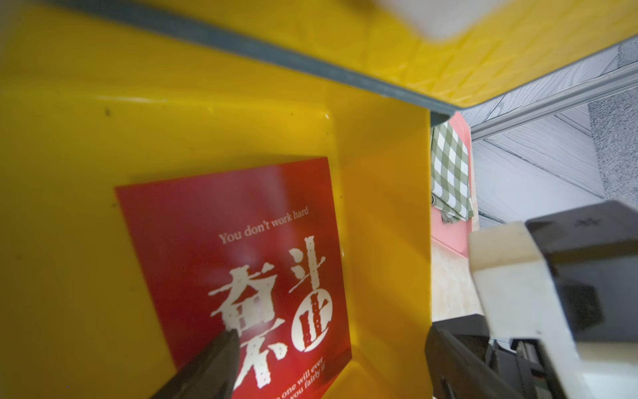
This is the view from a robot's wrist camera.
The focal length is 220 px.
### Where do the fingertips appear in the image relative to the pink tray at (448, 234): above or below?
Below.

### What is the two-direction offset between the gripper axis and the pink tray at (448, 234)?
Right 22.7 centimeters, down 13.7 centimeters.

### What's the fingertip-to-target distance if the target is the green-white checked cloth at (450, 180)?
40.6 centimeters.

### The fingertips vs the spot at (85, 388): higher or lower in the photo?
Higher.

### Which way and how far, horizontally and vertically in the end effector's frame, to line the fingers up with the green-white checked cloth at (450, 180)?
Right 23.0 centimeters, down 5.3 centimeters.

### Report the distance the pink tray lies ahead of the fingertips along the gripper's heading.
28.9 centimeters.

